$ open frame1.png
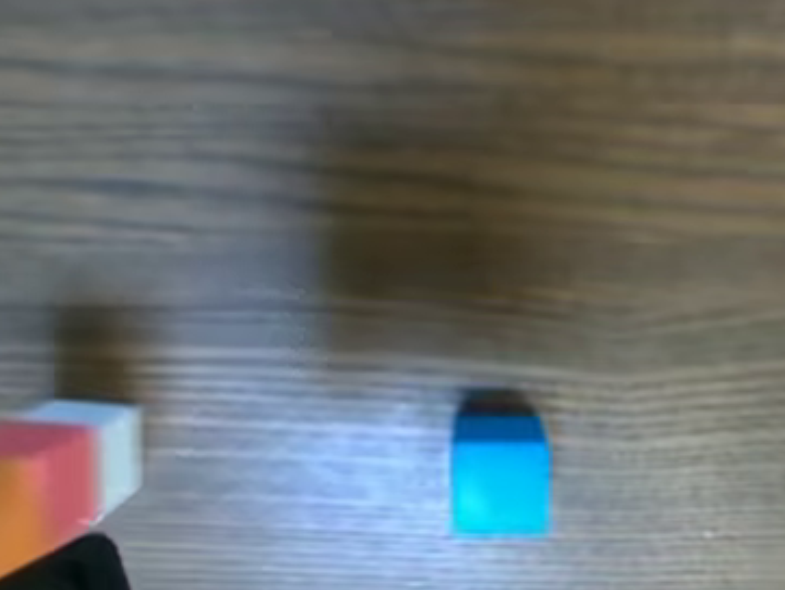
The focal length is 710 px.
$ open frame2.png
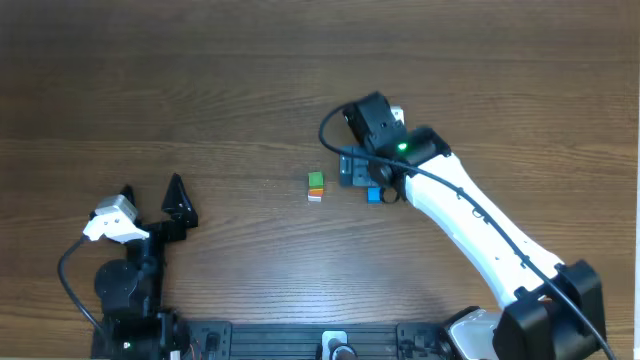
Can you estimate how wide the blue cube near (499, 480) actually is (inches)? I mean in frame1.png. ~1.0 inches
